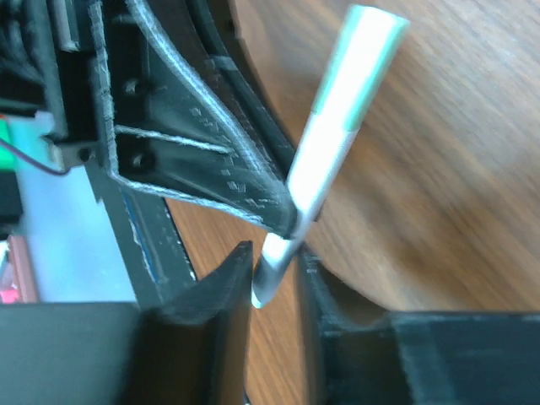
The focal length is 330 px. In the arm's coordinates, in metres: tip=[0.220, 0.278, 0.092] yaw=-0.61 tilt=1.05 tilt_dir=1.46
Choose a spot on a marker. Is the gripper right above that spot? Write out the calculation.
Marker: pixel (372, 33)
Spot straight below the gripper: (355, 234)
Error right in the image ≈ 0.063 m
Error up in the image ≈ 0.061 m
Image right, in the arm's axes = (cos(yaw), sin(yaw)) = (cos(-0.61), sin(-0.61)) = (0.820, -0.573)
Image up, in the arm's axes = (-sin(yaw), cos(yaw)) = (0.573, 0.820)
Move = error right × image right + error up × image up = 0.063 × (0.820, -0.573) + 0.061 × (0.573, 0.820) = (0.087, 0.014) m
Goal = tip + move = (0.220, 0.278) + (0.087, 0.014) = (0.307, 0.292) m
Distance to move = √(0.087² + 0.014²) = 0.088 m
Lined up (within 0.02 m)? 0.088 ≥ 0.02, so no
